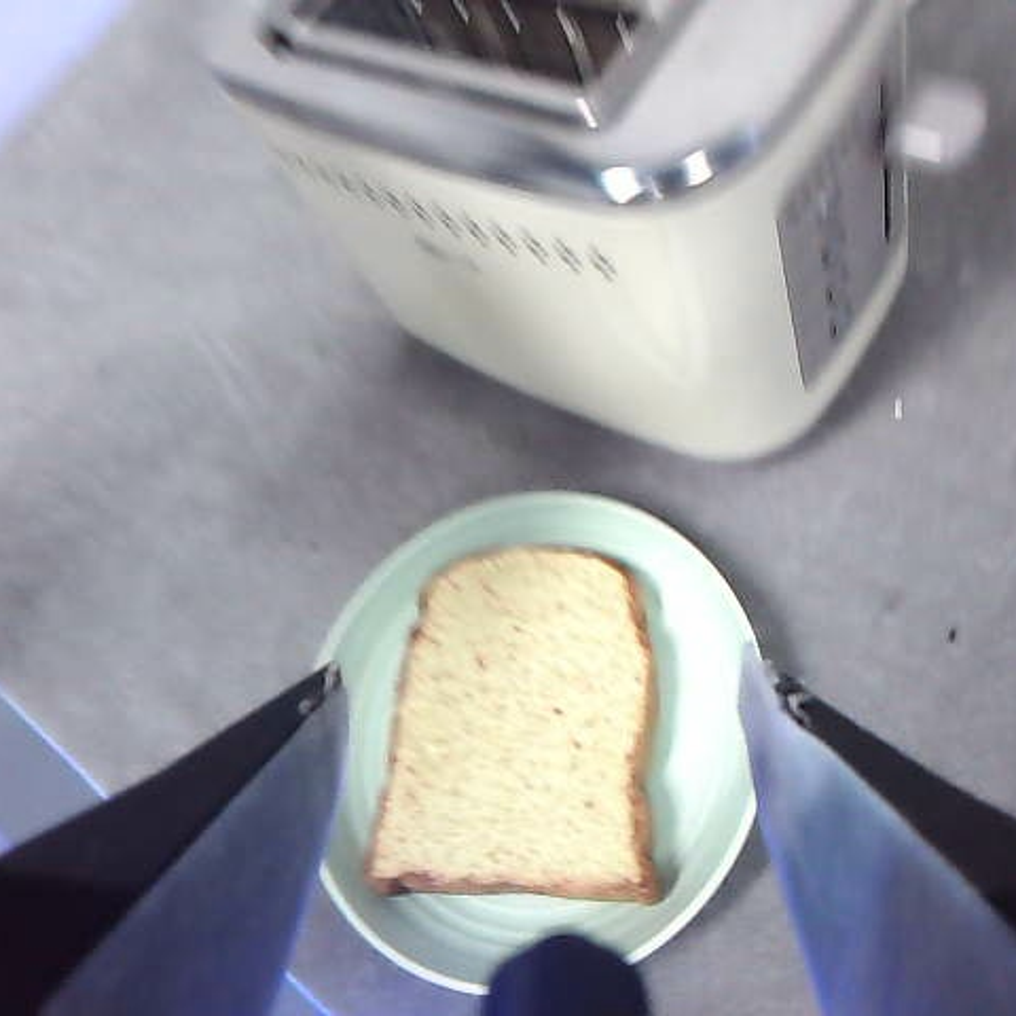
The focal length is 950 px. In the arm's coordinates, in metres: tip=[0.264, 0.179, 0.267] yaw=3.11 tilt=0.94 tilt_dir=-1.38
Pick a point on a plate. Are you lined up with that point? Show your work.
Plate: pixel (703, 638)
Spot straight below the gripper: (745, 934)
Gap right in the image ≈ -0.004 m
Gap up in the image ≈ 0.108 m
Image right, in the arm's axes = (cos(yaw), sin(yaw)) = (cos(3.11), sin(3.11)) = (-1.000, 0.032)
Image up, in the arm's axes = (-sin(yaw), cos(yaw)) = (-0.032, -1.000)
Move = gap right × image right + gap up × image up = -0.004 × (-1.000, 0.032) + 0.108 × (-0.032, -1.000) = (0.001, -0.108) m
New position = tip + move = (0.264, 0.179) + (0.001, -0.108) = (0.265, 0.071) m
Length of the move = √(0.001² + (-0.108)²) = 0.108 m
Lined up (within 0.02 m)? 0.108 ≥ 0.02, so no
